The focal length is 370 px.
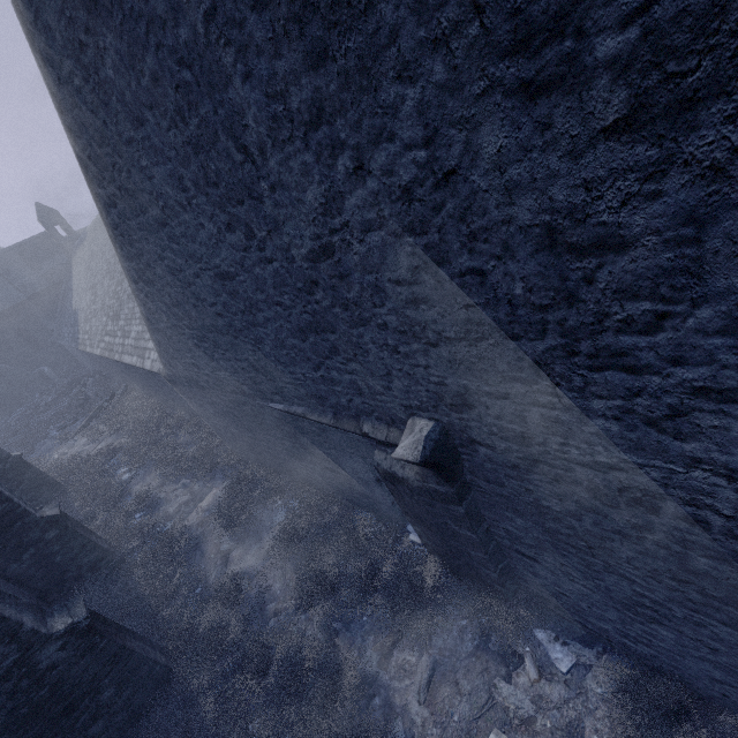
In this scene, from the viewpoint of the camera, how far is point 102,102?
3.41 metres

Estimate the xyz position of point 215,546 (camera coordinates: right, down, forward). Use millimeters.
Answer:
(-3419, 3931, 8195)

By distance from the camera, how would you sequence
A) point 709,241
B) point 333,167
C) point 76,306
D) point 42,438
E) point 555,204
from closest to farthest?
1. point 709,241
2. point 555,204
3. point 333,167
4. point 42,438
5. point 76,306

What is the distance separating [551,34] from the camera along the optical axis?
125 centimetres

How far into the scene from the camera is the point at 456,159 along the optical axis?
5.72 feet

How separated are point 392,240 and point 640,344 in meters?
1.46

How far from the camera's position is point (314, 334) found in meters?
3.95

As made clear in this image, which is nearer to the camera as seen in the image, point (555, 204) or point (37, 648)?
point (555, 204)

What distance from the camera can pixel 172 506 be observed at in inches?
396

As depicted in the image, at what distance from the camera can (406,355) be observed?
10.1 ft

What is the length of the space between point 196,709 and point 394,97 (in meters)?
7.59

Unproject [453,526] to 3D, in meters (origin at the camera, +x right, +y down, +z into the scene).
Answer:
(0.97, 1.80, 4.23)

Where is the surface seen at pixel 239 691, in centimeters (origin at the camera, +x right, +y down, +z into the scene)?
(-187, 465, 532)

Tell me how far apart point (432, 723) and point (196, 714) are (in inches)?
135

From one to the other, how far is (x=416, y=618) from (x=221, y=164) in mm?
5850

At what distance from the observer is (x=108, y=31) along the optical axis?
2777 mm

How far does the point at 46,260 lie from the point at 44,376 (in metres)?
12.9

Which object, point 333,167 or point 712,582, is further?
point 712,582

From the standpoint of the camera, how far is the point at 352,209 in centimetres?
239

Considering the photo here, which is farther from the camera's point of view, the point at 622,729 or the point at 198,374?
the point at 198,374

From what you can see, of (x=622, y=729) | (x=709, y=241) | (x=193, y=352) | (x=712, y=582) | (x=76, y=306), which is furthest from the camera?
(x=76, y=306)

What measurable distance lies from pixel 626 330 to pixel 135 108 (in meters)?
4.13

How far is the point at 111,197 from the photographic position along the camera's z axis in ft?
14.9
